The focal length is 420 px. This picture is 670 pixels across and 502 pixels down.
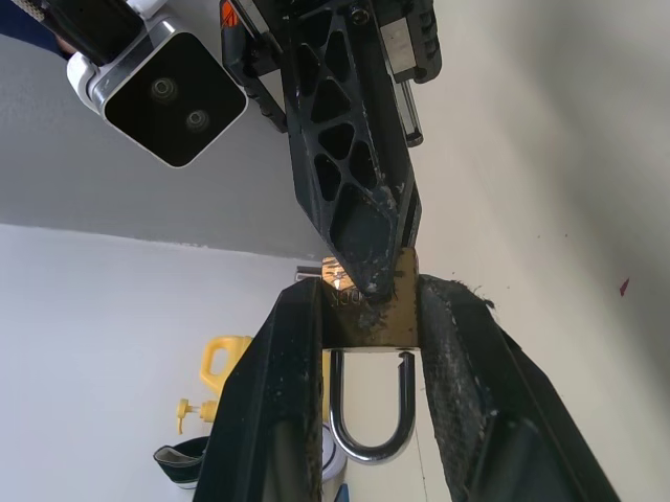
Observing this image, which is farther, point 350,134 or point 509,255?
point 509,255

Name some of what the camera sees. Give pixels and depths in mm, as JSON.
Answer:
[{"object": "brass padlock", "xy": [379, 315], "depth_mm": 93}]

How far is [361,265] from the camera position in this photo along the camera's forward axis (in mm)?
93

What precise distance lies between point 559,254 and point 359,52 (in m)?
0.141

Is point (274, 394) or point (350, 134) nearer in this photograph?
point (274, 394)

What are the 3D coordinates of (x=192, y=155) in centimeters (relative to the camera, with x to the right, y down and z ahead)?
(-5.2, -3.6, 15.0)

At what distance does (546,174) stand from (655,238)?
0.235ft

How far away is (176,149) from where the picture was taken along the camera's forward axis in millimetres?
147

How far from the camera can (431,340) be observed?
8.4 centimetres

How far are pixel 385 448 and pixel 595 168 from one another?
14.9 centimetres

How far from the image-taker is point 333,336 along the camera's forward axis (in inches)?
3.71

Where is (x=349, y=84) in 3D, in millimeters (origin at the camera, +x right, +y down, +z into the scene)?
(3, -41, 99)

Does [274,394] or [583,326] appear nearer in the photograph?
[274,394]

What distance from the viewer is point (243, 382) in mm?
67

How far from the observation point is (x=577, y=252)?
179 millimetres

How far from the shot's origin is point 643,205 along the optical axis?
149 mm

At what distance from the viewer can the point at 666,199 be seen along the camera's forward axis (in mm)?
140

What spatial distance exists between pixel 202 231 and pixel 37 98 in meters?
0.333
